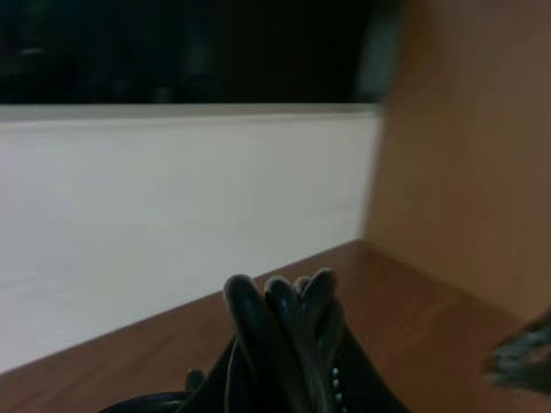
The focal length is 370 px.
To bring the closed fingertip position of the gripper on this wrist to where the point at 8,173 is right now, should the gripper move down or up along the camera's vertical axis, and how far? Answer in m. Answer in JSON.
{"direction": "up", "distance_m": 0.076}

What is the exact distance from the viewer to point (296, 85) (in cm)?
86.9

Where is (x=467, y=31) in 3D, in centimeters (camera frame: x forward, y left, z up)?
(77.5, -41.4, 37.7)

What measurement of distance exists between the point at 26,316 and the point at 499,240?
898 millimetres

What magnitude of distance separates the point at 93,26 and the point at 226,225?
407 mm

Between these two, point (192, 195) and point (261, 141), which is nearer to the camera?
point (192, 195)

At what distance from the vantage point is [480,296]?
2.775 ft

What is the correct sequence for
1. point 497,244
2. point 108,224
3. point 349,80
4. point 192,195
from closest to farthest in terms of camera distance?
point 108,224, point 192,195, point 497,244, point 349,80

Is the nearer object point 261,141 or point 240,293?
point 240,293

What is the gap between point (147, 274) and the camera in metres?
0.679

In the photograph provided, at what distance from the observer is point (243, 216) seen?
0.785m

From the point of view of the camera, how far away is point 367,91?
1.016m

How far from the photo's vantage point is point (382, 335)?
704 millimetres

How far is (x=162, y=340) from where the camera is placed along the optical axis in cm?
65.6

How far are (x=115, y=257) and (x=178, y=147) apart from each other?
0.211 meters

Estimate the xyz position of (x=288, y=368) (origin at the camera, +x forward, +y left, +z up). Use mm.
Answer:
(67, -2, -29)

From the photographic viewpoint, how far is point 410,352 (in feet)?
2.179

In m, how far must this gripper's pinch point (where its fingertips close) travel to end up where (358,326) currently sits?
0.684

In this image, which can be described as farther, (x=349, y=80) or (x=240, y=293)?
(x=349, y=80)

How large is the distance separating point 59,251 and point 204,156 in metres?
0.274

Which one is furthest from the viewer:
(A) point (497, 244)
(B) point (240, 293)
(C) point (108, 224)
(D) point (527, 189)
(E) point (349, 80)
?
(E) point (349, 80)

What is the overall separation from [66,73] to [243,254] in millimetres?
461

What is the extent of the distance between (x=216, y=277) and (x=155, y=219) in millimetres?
199

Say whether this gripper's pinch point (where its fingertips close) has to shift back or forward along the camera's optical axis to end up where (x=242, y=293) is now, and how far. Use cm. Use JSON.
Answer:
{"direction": "back", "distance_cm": 1.8}

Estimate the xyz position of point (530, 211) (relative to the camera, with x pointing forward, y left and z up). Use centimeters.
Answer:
(73.9, -53.0, -1.1)

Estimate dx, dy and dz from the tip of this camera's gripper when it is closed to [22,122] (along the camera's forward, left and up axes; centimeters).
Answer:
(39.5, 32.7, 14.2)

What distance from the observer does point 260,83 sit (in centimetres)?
80.5
